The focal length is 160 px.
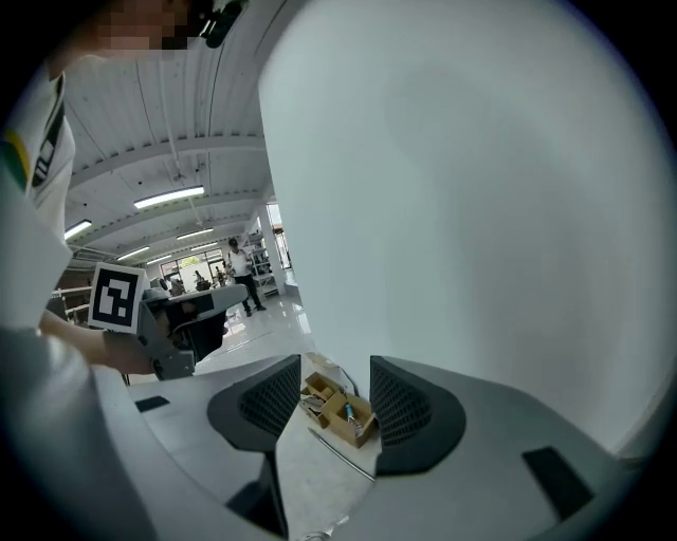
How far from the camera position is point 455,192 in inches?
10.29

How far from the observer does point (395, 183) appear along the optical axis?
35.3 centimetres

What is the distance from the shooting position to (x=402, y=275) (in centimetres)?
41.6

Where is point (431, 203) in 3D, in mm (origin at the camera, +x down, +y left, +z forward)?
(-156, -205, 308)

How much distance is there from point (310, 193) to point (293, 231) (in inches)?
10.11

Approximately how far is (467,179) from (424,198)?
99 mm

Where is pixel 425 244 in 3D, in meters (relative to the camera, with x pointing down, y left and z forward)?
(-0.068, -0.206, 0.345)

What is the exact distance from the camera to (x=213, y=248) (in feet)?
16.260

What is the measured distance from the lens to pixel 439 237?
316mm

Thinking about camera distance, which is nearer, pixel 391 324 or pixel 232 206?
pixel 391 324

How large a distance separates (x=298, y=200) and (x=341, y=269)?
0.392 meters

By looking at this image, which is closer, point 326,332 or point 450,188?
point 450,188

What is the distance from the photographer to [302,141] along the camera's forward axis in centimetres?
55.9

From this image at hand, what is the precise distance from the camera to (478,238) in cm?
25.3

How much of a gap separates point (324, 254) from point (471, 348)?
589 millimetres

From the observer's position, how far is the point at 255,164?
100.49 inches

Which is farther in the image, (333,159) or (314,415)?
(314,415)
